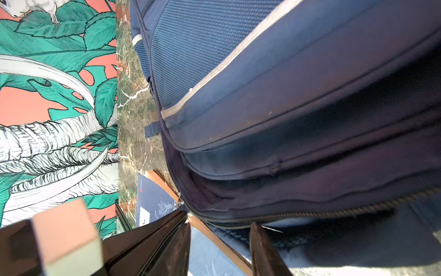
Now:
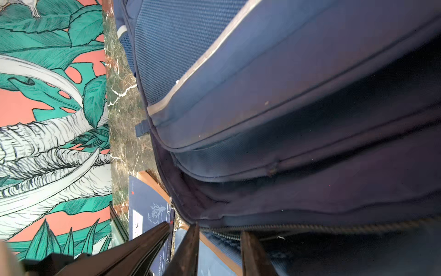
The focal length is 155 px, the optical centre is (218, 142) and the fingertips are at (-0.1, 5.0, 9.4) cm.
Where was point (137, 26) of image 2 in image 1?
[154, 37]
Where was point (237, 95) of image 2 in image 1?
[245, 104]
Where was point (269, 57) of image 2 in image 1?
[273, 73]
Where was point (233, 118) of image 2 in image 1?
[240, 123]
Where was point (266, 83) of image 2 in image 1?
[270, 95]
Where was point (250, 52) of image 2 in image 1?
[257, 68]
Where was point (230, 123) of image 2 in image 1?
[238, 128]
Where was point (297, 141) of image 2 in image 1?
[295, 144]
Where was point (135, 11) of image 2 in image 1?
[152, 24]
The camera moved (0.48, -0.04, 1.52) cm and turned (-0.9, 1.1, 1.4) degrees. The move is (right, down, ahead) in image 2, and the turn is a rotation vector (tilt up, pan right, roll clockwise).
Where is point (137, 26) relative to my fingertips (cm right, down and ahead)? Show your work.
In image 1: (154, 37)
Lens distortion: small
Without the rotation = (154, 37) rotated by (0.9, -1.1, -1.4) degrees = (147, 34)
Shift in x = 147 - 137 = 10 px
Pixels from centre = 147 - 218 = -71 px
Depth = (focal length * move right - pixels from centre * move ahead) / shift = (155 * 0.48 - (-71) * 1.52) / 10 = (74.4 - (-107.92)) / 10 = 182.32 / 10 = 18.2 cm
Right of the camera: about -9.6 cm
Down from the camera: about -12.9 cm
Offset = (right, down, depth) - fingertips = (-9.6, -12.9, 18.2) - (-0.1, 5.0, 9.4) = (-9.5, -17.9, 8.8) cm
Would closing now pinch that exact spot? no
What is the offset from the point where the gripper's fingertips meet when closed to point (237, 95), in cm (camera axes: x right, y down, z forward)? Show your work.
In image 1: (245, 104)
Lens distortion: small
Without the rotation = (245, 104) rotated by (0.9, -1.1, -1.4) degrees = (241, 101)
Shift in y = 101 - 95 = 6 px, too small to triangulate
Depth: about 9.4 cm
Right of the camera = (x - centre x) * depth / focal length = (237 - 218) * 9.4 / 155 = 1.2 cm
Down from the camera = (y - centre y) * depth / focal length = (95 - 142) * 9.4 / 155 = -2.9 cm
Offset = (right, down, depth) - fingertips = (1.2, -2.9, 9.4) - (-0.1, 5.0, 9.4) = (1.3, -7.9, 0.0) cm
Would closing now pinch that exact spot? no
